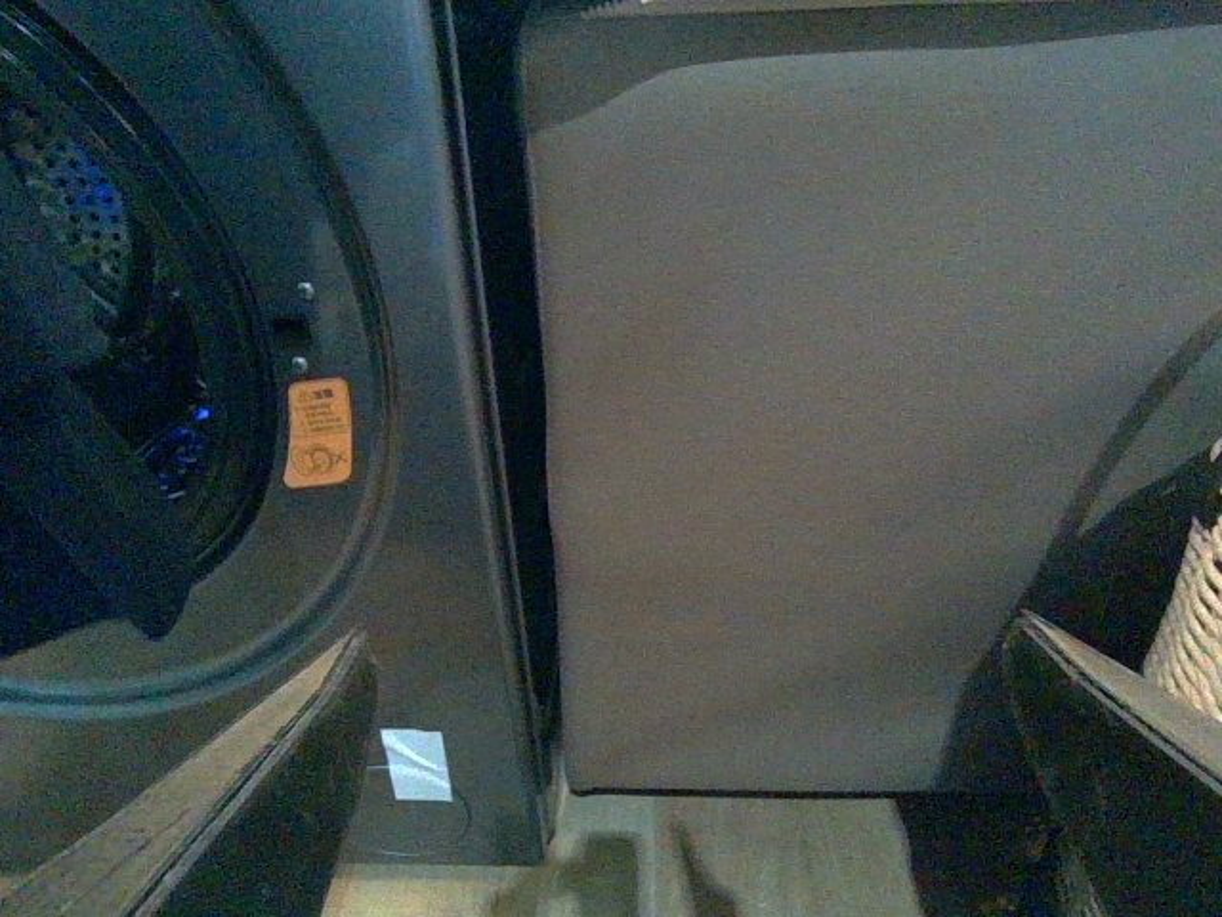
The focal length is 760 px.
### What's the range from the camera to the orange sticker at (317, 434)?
about 40.5 centimeters

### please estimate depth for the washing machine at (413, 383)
about 38.6 centimeters

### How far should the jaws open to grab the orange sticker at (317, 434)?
about 3.5 centimeters

